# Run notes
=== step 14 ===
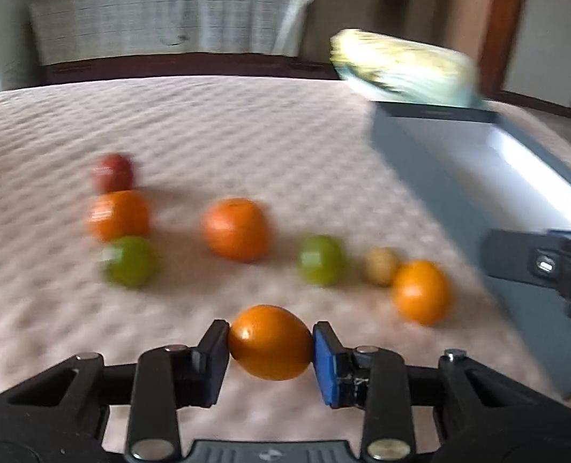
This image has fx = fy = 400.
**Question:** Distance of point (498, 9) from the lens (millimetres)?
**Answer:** The depth is 2108 mm.

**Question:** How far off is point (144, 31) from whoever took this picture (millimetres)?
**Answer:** Roughly 1502 mm from the viewpoint.

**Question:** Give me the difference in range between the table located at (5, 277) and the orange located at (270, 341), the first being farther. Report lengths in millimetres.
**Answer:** About 61 mm further away.

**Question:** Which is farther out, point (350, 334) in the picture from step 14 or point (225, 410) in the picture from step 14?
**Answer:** I think point (350, 334) in the picture from step 14.

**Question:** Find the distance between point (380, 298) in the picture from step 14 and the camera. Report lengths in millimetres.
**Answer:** Depth: 222 mm.

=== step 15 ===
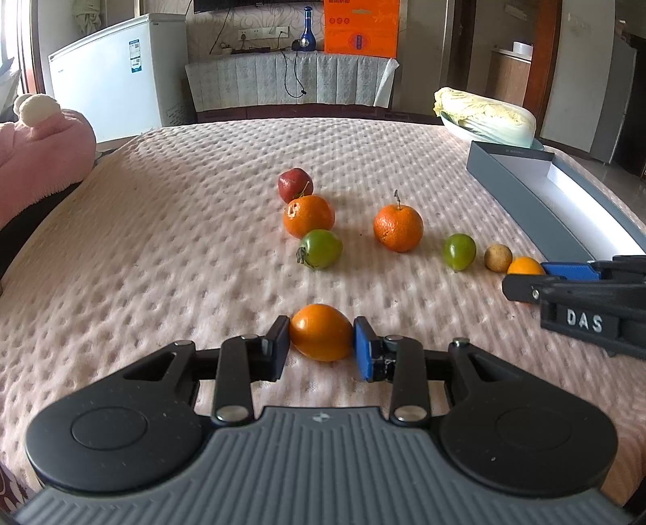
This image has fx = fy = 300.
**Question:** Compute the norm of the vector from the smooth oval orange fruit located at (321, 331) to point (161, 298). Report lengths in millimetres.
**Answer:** ~125 mm

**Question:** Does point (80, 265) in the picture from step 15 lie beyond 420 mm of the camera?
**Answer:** Nope.

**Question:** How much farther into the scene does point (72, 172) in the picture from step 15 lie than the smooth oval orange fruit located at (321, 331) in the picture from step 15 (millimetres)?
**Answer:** Close to 145 mm.

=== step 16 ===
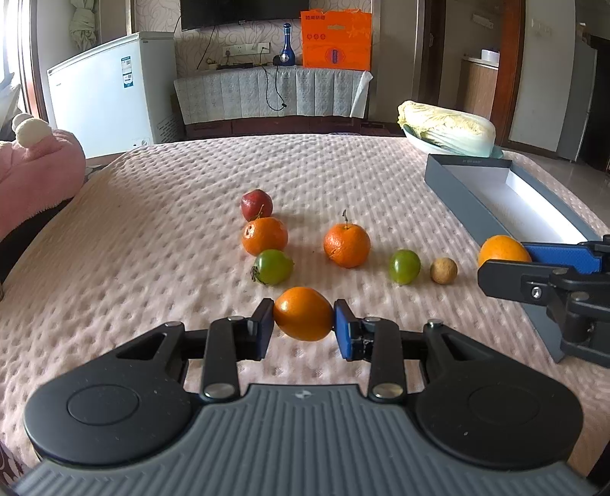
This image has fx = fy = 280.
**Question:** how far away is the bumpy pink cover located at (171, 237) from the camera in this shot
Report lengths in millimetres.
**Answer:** Depth: 274 mm.

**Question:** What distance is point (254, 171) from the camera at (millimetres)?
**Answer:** Point (254, 171) sits about 393 mm away.

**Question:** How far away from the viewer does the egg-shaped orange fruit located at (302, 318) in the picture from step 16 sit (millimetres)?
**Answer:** Close to 138 mm.

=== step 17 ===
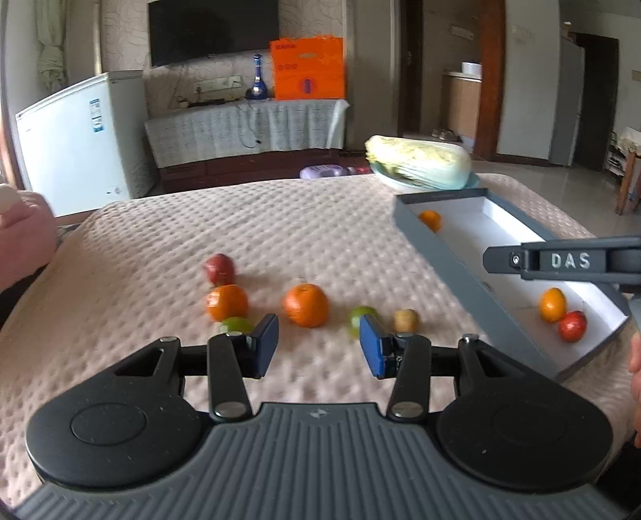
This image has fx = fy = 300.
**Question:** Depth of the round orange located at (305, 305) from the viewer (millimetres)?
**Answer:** I'd estimate 245 mm.

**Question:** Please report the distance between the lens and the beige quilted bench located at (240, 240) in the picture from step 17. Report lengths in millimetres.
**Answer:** Somewhere near 381 mm.

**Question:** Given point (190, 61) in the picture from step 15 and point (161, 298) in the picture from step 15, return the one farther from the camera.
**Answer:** Point (190, 61) in the picture from step 15 is deeper.

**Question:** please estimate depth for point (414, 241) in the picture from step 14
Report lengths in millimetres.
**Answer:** About 267 mm from the camera.

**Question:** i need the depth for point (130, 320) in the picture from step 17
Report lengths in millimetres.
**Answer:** Point (130, 320) in the picture from step 17 sits about 256 mm away.

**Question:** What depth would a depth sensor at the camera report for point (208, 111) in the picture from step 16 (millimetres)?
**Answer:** 1638 mm from the camera.

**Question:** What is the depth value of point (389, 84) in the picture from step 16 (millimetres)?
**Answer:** 1848 mm from the camera.

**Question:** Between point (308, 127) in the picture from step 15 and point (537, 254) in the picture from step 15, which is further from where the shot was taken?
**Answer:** Point (308, 127) in the picture from step 15, by depth.

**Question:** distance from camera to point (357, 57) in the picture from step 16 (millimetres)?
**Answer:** Depth: 1422 mm.

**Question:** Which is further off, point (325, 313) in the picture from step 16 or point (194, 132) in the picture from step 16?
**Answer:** The farther one is point (194, 132) in the picture from step 16.

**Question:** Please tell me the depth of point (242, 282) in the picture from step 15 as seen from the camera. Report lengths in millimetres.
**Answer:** I'd estimate 205 mm.

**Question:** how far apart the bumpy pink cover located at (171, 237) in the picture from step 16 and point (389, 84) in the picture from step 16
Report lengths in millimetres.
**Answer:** Roughly 2104 mm in a straight line.

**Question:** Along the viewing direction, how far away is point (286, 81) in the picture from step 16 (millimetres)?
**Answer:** Maybe 1521 mm.

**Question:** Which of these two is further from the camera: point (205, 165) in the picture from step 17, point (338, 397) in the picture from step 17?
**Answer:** Point (205, 165) in the picture from step 17.

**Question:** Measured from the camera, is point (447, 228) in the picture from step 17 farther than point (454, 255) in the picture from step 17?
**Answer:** Yep.

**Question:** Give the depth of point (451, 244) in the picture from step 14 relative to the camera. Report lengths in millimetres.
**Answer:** Looks like 267 mm.

